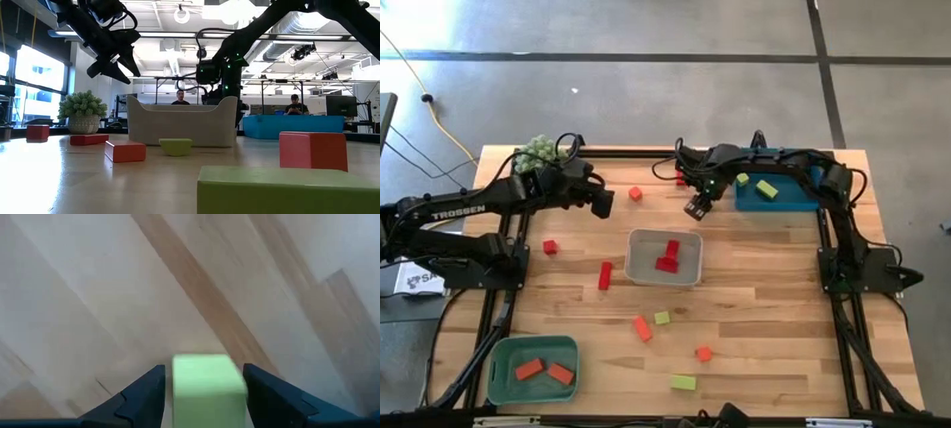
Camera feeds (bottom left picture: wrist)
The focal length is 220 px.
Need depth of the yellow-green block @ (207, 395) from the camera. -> The depth is 9 cm.
